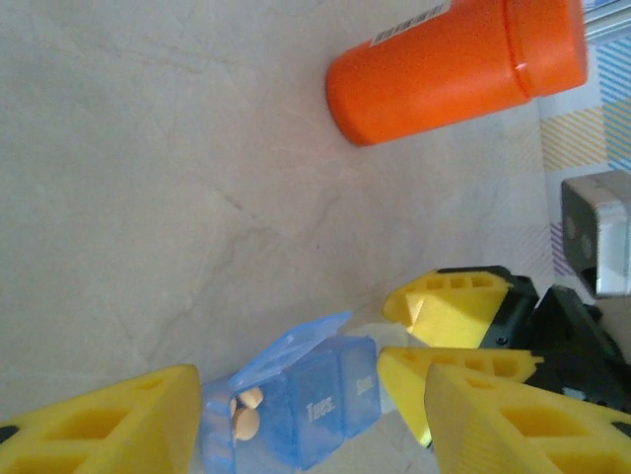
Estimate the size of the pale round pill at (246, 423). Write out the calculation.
Real size: about 1.1 cm
Edges: (246, 408), (246, 439)
Apparent size = 439 - 408 = 31 px
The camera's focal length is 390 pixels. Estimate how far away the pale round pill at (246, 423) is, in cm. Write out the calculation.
Depth = focal length * real size / apparent size = 390 * 1.1 / 31 = 13.8 cm
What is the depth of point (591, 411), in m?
0.066
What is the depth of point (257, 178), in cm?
16.6
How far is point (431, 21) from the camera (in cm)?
16.5
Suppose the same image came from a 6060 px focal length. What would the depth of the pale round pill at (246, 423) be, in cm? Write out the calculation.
Depth = focal length * real size / apparent size = 6060 * 1.1 / 31 = 215.0 cm
